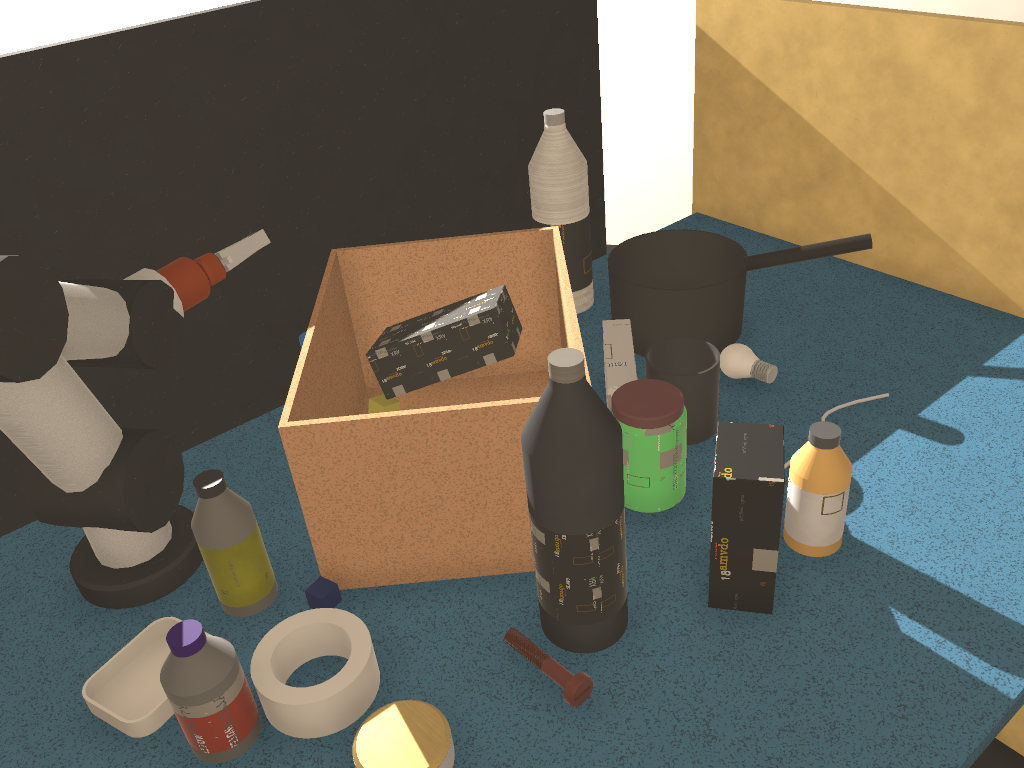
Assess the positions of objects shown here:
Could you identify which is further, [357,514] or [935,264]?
[935,264]

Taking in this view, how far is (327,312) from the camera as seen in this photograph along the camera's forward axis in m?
1.089

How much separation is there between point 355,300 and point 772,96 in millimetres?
776

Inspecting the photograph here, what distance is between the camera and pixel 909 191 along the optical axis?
1360 millimetres

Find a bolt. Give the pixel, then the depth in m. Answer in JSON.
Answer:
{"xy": [554, 670], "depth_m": 0.834}

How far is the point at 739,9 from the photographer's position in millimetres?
1461

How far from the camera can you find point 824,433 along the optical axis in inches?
35.14

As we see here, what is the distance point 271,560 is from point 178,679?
268 mm

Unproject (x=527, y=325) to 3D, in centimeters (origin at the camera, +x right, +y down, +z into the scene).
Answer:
(2.2, -8.1, 125.6)

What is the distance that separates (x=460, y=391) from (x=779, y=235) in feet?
2.244

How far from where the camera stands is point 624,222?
353.1 cm

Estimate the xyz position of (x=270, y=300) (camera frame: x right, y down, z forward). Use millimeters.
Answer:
(-408, -141, 1525)

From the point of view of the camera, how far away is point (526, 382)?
1.276 m

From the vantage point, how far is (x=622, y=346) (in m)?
1.170

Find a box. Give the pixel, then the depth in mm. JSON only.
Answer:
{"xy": [446, 342], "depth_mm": 1023}

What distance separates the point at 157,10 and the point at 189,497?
3.180 m

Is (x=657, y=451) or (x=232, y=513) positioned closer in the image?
(x=232, y=513)

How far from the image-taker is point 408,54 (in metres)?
1.513
